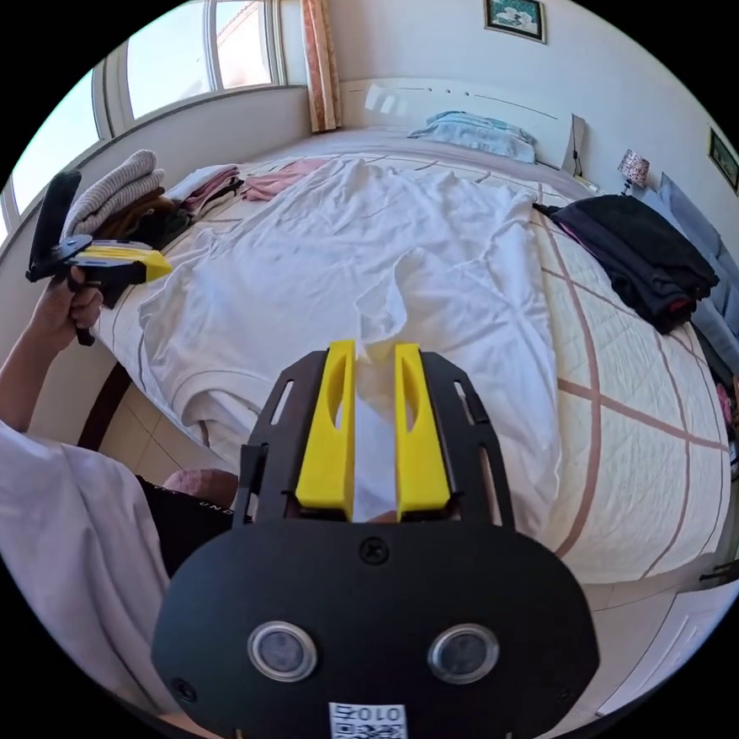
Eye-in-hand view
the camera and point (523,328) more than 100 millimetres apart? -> Yes
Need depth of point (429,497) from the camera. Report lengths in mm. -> The camera is 59 millimetres from point (429,497).
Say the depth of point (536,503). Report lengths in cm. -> It's about 12.8 centimetres away.
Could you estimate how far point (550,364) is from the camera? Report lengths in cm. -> 17.6 centimetres, roughly.
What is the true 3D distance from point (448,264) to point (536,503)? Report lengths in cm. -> My estimate is 25.4 centimetres.
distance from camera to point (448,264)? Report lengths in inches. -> It's about 9.9 inches away.
